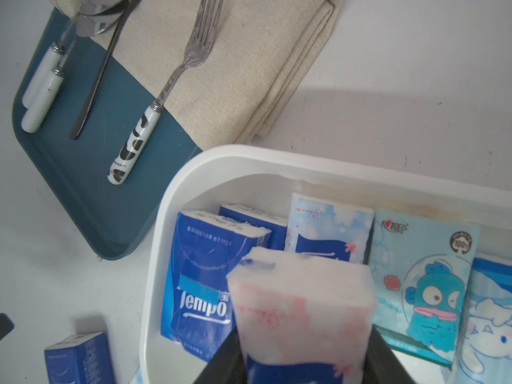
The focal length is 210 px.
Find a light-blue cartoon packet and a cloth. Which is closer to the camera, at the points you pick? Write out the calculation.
Light-blue cartoon packet: at (423, 251), depth ≈ 11.7 cm
Cloth: at (226, 101), depth ≈ 15.6 cm
Depths: 11.7 < 15.6
Answer: light-blue cartoon packet
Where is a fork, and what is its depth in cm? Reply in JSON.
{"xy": [200, 41], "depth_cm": 16.5}
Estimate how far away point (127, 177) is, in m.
0.215
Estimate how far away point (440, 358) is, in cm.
11.5
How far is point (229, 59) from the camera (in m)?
0.157
